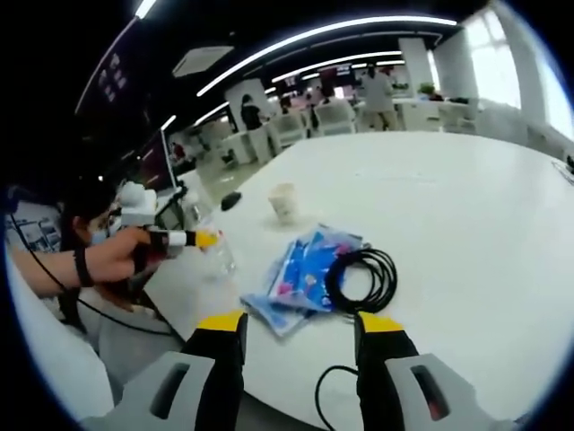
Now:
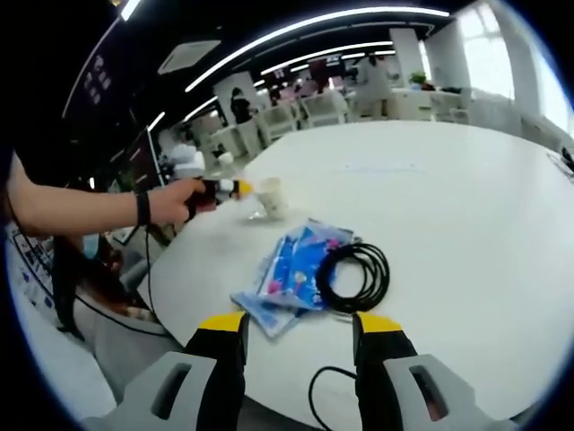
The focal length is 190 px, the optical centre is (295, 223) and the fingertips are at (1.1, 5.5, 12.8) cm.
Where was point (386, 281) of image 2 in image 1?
[393, 285]
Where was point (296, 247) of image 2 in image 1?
[307, 251]
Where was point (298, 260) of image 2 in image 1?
[308, 264]
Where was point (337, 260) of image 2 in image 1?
[346, 265]
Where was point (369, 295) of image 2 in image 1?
[377, 299]
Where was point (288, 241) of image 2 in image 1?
[299, 245]
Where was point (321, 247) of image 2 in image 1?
[331, 251]
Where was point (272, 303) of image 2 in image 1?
[282, 304]
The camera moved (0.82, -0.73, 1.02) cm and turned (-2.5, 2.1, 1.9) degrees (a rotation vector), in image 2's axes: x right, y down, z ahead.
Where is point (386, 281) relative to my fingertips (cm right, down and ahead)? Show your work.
Match in image 1: (393, 285)
Lens distortion: too large to triangulate
Depth by eye: about 22.9 cm
Right of the camera: about 12.2 cm
Down from the camera: about 7.9 cm
Offset = (right, down, depth) - fingertips = (12.2, 7.9, 22.9) - (1.1, 5.5, 12.8) = (11.1, 2.4, 10.1) cm
Would the fingertips close on that exact spot? no
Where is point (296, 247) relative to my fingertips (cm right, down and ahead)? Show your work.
Match in image 1: (307, 251)
Lens distortion: small
With the camera's turn undone = (307, 251) rotated by (2.5, -2.1, -1.9) degrees = (301, 242)
Parallax in x = 301 - 296 = 5 px, too small to triangulate
Depth by eye: about 30.6 cm
Right of the camera = (x - centre x) * depth / focal length = (296 - 295) * 30.6 / 190 = 0.2 cm
Down from the camera = (y - centre y) * depth / focal length = (247 - 223) * 30.6 / 190 = 3.9 cm
Offset = (right, down, depth) - fingertips = (0.2, 3.9, 30.6) - (1.1, 5.5, 12.8) = (-0.9, -1.6, 17.8) cm
Would the fingertips close on that exact spot? no
